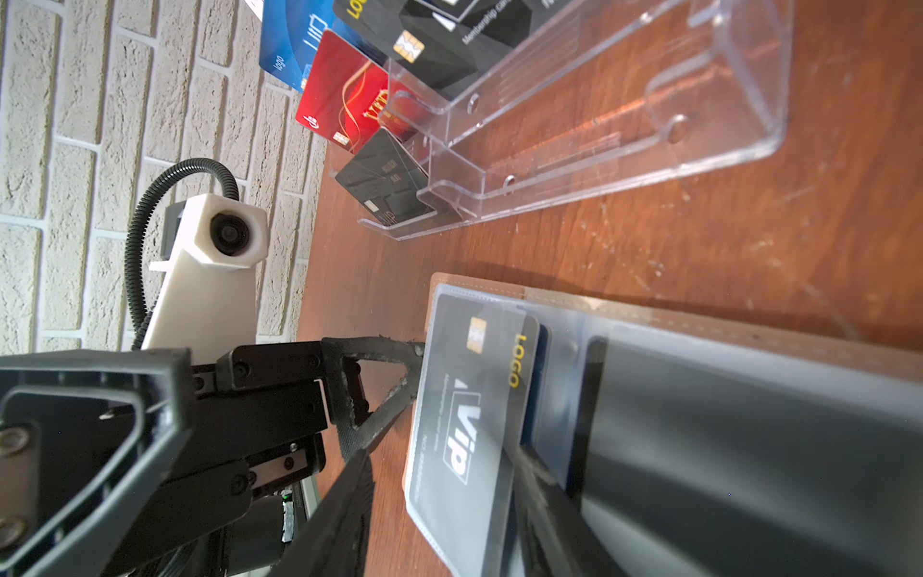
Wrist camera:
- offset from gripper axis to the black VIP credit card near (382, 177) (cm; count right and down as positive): (-3, -6)
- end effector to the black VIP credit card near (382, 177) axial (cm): 12
